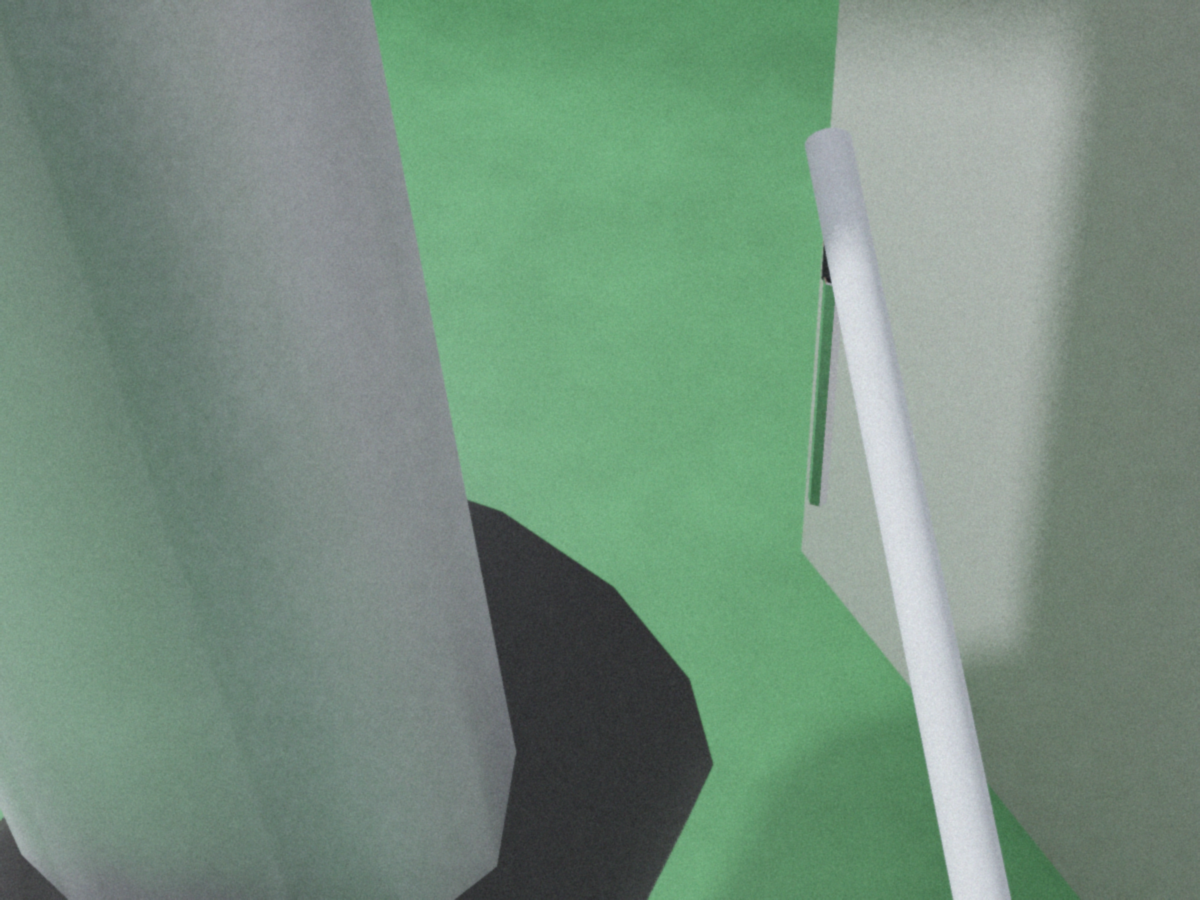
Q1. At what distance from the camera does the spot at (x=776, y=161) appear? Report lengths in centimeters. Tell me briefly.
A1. The spot at (x=776, y=161) appears at a camera distance of 82.6 centimetres.

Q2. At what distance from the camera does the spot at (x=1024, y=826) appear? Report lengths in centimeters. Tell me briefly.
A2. The spot at (x=1024, y=826) appears at a camera distance of 62.3 centimetres.

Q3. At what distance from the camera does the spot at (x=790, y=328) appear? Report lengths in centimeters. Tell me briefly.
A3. The spot at (x=790, y=328) appears at a camera distance of 76.4 centimetres.

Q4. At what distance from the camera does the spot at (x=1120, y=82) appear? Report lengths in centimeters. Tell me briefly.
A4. The spot at (x=1120, y=82) appears at a camera distance of 45.7 centimetres.

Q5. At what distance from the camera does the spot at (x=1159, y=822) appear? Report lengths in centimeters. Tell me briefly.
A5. The spot at (x=1159, y=822) appears at a camera distance of 55.4 centimetres.

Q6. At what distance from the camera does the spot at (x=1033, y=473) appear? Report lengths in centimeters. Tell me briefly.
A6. The spot at (x=1033, y=473) appears at a camera distance of 54.7 centimetres.

